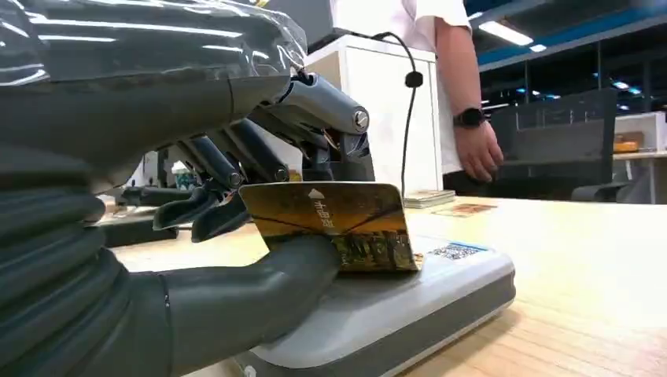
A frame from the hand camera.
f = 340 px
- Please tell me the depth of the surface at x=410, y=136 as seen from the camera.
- 21.8 inches.
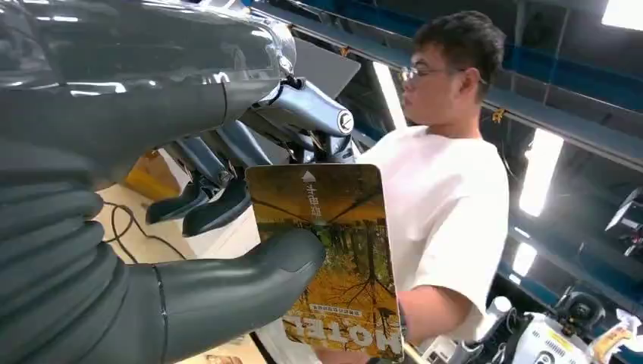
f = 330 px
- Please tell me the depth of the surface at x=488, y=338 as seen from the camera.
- 71.8 inches.
